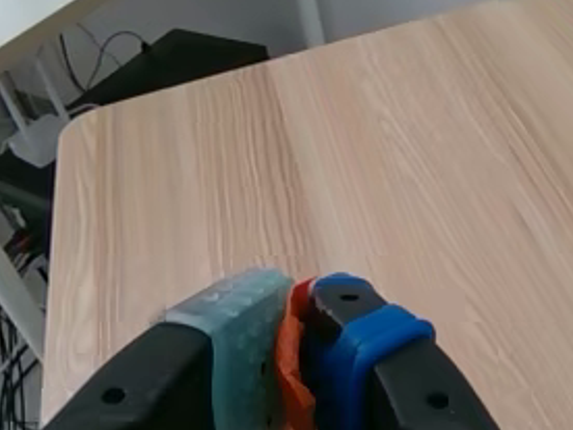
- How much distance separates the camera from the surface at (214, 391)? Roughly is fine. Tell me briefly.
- 0.10 metres, roughly.
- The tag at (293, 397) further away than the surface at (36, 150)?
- no
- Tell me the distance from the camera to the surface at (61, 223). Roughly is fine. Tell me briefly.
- I'd say 0.68 metres.
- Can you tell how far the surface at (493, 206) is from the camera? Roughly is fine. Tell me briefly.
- 0.58 metres from the camera.
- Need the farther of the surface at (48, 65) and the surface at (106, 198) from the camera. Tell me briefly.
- That would be the surface at (48, 65).
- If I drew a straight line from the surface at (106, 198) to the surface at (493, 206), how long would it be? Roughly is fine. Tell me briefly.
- About 0.32 metres, straight-line.
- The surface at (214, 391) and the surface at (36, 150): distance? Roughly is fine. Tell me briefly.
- About 1.24 metres apart.
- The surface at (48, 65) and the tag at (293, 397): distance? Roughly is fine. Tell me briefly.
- About 1.39 metres, straight-line.
